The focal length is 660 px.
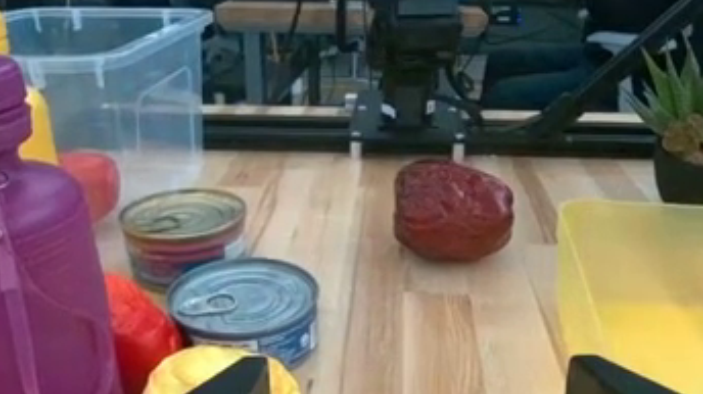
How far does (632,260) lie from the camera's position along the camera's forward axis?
1.366ft

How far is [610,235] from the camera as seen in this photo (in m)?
0.412

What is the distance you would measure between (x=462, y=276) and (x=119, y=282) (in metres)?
0.229

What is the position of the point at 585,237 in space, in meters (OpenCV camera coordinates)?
(0.147, 0.026, 0.412)

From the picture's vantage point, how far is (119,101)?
0.458 meters

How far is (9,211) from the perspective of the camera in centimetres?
22.6

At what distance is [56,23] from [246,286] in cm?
39.3

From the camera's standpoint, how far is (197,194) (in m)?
0.490

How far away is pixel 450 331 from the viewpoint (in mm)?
396

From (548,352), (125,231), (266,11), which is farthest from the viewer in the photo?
(266,11)

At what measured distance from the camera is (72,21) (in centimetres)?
64.1

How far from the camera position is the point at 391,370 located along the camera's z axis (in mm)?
361

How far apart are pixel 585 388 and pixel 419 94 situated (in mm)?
607

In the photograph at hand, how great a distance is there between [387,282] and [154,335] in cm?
17.8

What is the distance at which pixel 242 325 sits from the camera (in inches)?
13.79

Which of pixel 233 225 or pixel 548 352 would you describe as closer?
pixel 548 352

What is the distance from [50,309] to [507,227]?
315 millimetres

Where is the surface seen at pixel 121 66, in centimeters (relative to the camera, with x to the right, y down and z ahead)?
(-14.5, -8.2, 43.1)

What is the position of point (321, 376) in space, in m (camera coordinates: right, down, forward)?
(-0.016, 0.099, 0.356)

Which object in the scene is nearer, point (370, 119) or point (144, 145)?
point (144, 145)

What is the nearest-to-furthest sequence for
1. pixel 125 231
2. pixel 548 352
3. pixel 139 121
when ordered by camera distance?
1. pixel 548 352
2. pixel 125 231
3. pixel 139 121

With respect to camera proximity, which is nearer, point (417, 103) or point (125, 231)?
point (125, 231)

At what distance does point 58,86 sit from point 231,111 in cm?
38.2
